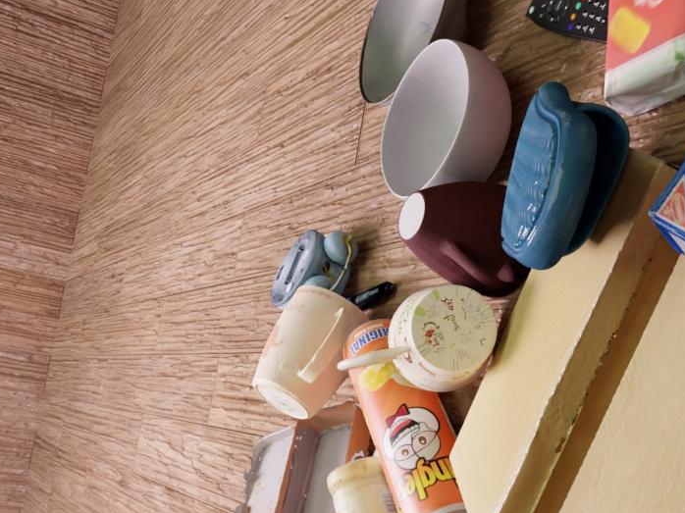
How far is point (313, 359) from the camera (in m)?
0.778
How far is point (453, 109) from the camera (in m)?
0.710
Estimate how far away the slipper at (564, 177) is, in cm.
50.9
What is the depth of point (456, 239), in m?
0.629
